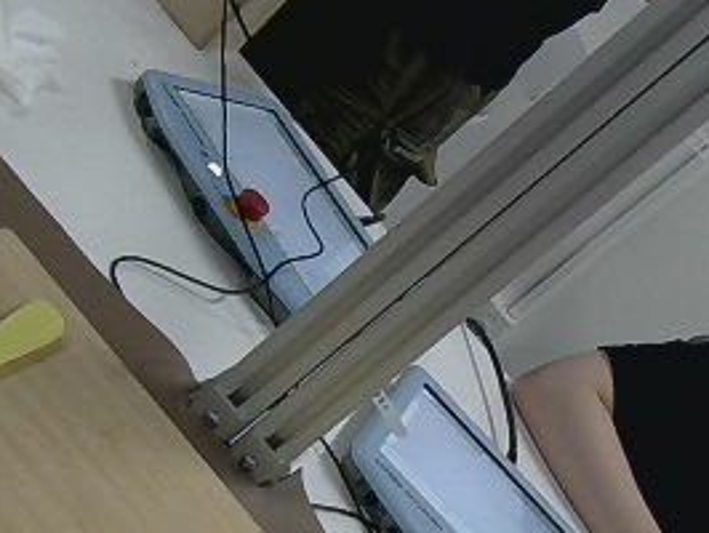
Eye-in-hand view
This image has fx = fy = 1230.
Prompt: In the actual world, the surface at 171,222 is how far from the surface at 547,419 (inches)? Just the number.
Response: 17.7

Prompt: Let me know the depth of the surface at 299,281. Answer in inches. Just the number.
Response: 43.2

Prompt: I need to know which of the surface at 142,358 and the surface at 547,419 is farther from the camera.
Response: surface at 547,419

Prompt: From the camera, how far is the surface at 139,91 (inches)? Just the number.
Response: 45.3

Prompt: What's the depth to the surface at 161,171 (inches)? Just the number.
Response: 43.7

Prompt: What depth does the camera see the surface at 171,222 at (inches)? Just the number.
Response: 41.9

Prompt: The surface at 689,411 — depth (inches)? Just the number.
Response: 52.0

